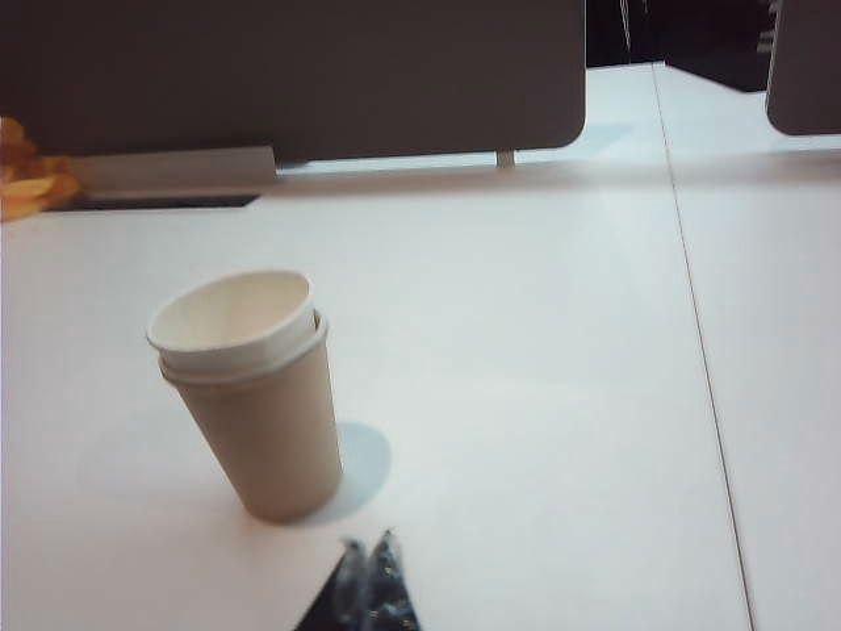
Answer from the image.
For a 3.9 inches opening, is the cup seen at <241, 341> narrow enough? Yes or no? Yes.
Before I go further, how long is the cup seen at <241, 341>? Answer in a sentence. In the real world, the longest dimension of the cup seen at <241, 341> is about 4.9 inches.
